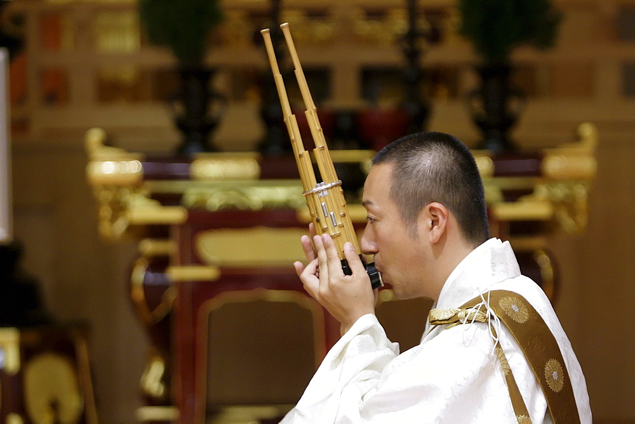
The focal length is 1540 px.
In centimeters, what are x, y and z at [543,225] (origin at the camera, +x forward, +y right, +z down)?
(537, 79, 5)

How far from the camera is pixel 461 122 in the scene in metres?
7.47

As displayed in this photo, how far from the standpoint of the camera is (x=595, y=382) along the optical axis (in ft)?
23.5

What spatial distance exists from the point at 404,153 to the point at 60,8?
5.16m

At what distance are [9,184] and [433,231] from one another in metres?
4.21

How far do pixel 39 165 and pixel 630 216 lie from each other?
2.84m

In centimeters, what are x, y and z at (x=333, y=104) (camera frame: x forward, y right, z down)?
(757, 8, -53)

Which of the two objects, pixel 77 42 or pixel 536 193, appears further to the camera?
pixel 77 42

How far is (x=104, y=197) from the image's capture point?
512cm

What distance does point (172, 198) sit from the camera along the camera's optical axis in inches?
206

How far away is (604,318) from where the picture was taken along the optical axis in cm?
723

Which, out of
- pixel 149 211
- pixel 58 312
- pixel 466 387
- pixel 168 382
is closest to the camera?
pixel 466 387

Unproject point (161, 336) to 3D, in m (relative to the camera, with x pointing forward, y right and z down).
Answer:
(5.75, -0.58, 0.47)

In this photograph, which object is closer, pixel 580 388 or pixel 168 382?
pixel 580 388

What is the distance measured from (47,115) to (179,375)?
304cm

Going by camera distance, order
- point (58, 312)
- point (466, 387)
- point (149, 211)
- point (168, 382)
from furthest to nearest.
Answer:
point (58, 312) → point (168, 382) → point (149, 211) → point (466, 387)

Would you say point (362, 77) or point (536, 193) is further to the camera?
point (362, 77)

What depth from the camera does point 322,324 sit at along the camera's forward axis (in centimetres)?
473

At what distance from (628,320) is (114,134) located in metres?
2.63

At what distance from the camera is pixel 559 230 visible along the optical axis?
5301 millimetres

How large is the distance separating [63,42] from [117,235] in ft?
9.05

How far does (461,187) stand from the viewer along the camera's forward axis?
101 inches

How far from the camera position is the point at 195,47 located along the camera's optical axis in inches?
234
